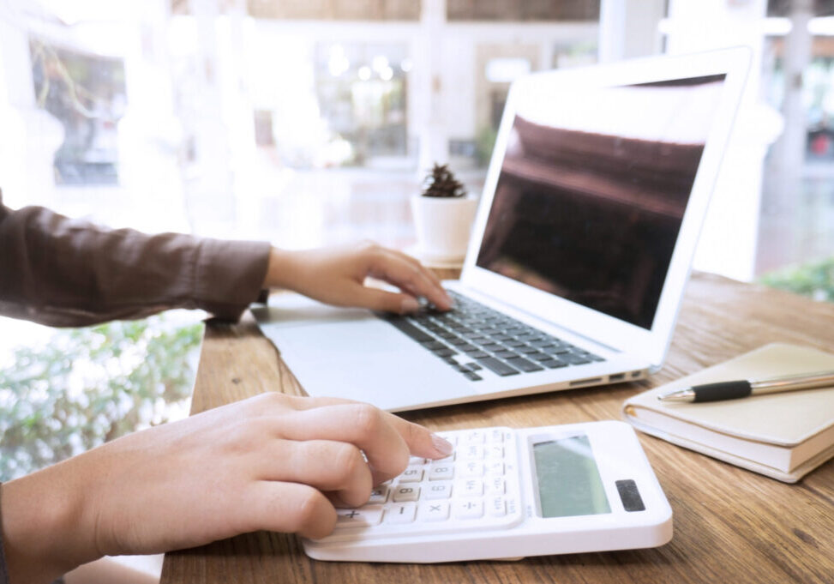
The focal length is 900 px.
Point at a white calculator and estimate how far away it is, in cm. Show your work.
Location: (511, 501)
Edge pixels: (303, 542), (655, 478)
Span in the image = √((655 − 303)² + (542 − 478)²) = 358 px
Physical span ≈ 16.8 cm
Depth = focal length × physical span / span in the image = 900 × 16.8 / 358 = 42.2 cm
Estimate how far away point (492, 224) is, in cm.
80.0
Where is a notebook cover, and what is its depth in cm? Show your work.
Location: (750, 412)
Edge pixels: (623, 415), (832, 406)
Span in the image = √((832 − 623)² + (415 − 406)²) = 209 px
Physical span ≈ 11.5 cm
Depth = focal length × physical span / span in the image = 900 × 11.5 / 209 = 49.5 cm
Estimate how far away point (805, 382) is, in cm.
51.7
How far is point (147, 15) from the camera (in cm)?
131.3
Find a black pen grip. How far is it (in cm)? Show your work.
Location: (722, 391)
Edge pixels: (695, 394), (750, 388)
Span in the image = √((750 − 695)² + (394 − 388)²) = 55 px
Physical span ≈ 3.1 cm
Depth = focal length × physical span / span in the image = 900 × 3.1 / 55 = 50.7 cm
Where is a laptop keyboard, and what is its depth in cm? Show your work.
Location: (486, 340)
Edge pixels: (380, 315), (604, 359)
Span in the image = √((604 − 380)² + (359 − 315)²) = 228 px
Physical span ≈ 16.0 cm
Depth = focal length × physical span / span in the image = 900 × 16.0 / 228 = 63.2 cm
